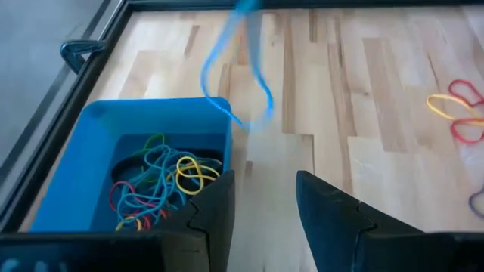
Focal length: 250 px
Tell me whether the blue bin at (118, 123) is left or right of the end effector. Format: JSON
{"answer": "left"}
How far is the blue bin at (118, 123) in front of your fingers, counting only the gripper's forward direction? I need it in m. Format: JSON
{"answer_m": 0.229}
